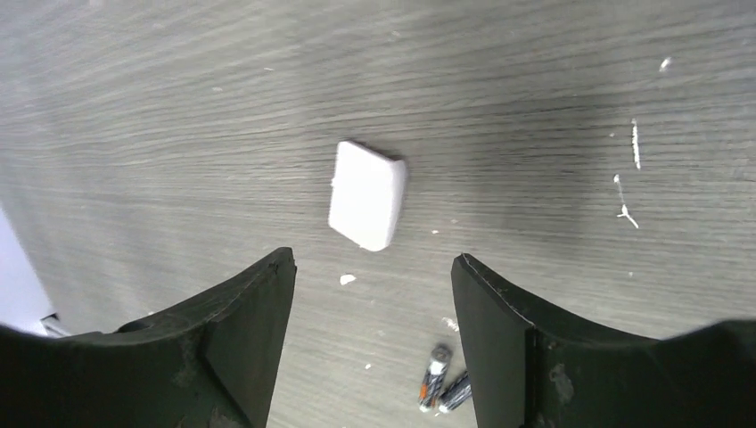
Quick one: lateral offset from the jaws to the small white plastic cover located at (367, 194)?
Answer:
Left: 0.3 cm.
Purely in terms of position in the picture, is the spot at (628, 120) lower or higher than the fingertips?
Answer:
Higher.
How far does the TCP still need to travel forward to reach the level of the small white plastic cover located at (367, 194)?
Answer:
4.5 cm.
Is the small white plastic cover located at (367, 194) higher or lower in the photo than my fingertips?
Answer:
Higher.
